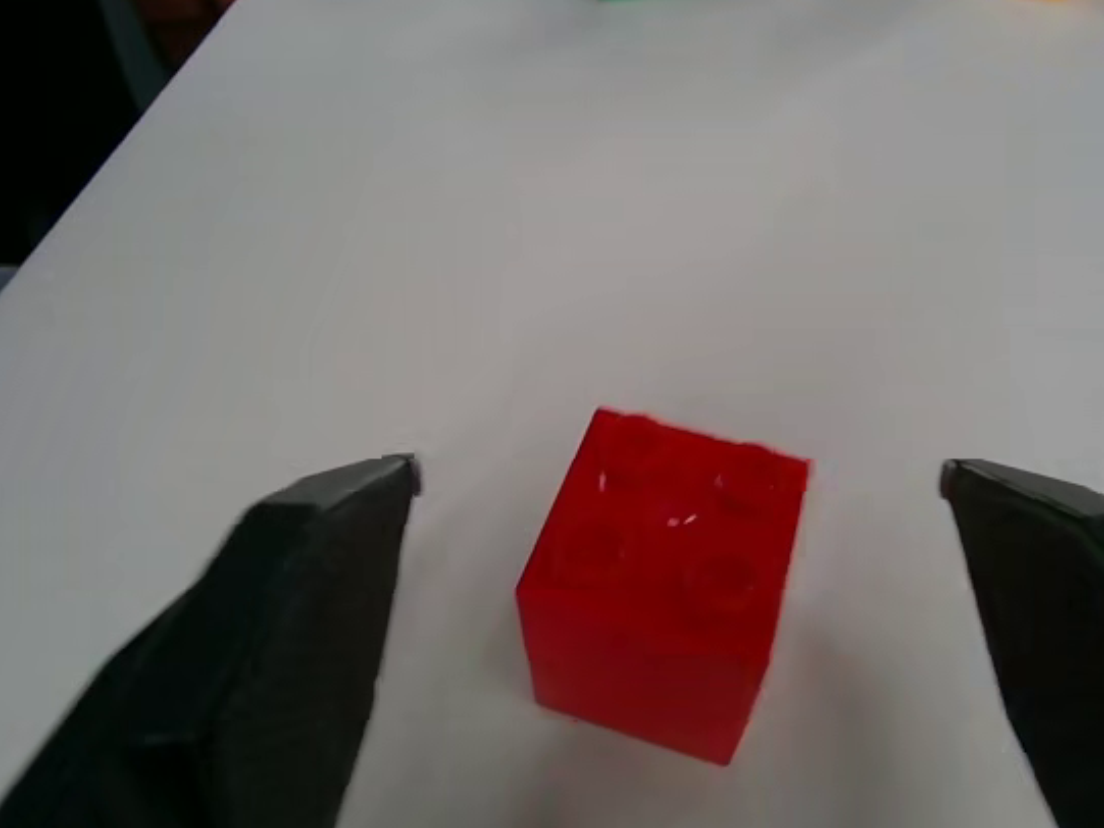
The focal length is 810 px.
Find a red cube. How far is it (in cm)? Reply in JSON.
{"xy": [649, 594], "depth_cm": 10.0}
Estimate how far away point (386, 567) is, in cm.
9.1
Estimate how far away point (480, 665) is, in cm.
12.7
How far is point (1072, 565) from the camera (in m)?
0.074
